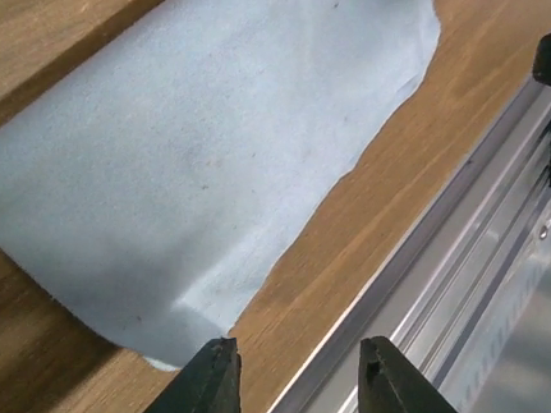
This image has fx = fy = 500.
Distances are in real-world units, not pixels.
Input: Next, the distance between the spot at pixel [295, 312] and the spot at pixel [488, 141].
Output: 0.158 m
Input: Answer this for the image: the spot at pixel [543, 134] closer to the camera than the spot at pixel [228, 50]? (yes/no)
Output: No
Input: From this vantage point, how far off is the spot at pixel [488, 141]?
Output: 0.248 m
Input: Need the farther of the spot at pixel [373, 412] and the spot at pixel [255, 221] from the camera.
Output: The spot at pixel [255, 221]
